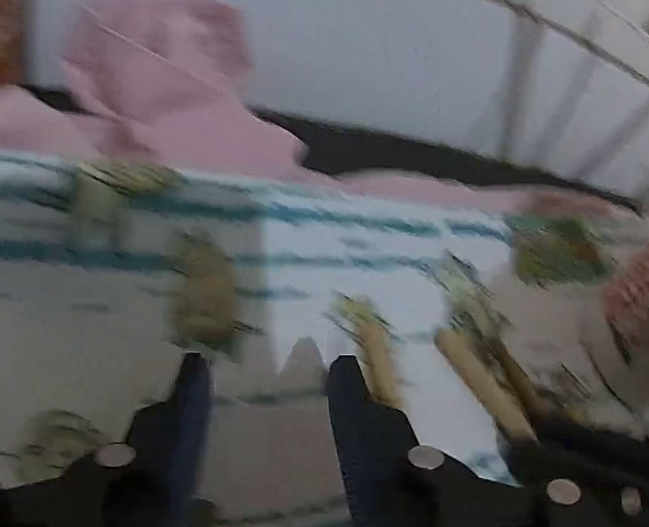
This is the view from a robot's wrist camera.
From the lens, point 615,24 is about 22.8 cm away.
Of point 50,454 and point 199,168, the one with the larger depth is point 199,168.
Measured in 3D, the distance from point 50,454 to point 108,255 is 6.4 cm.
